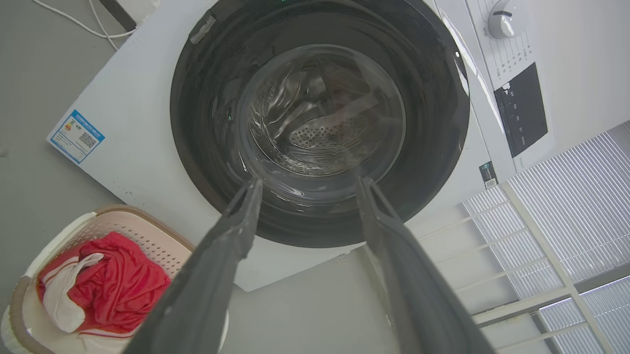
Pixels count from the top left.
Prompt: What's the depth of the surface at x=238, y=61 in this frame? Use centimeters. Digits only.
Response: 36.9

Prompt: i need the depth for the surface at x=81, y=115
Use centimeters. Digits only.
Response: 43.4

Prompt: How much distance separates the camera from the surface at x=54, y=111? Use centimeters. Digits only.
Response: 53.3

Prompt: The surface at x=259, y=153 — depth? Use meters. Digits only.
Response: 0.513

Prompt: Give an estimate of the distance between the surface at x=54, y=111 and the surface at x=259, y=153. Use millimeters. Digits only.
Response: 503

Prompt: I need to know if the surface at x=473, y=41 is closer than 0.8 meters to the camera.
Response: yep

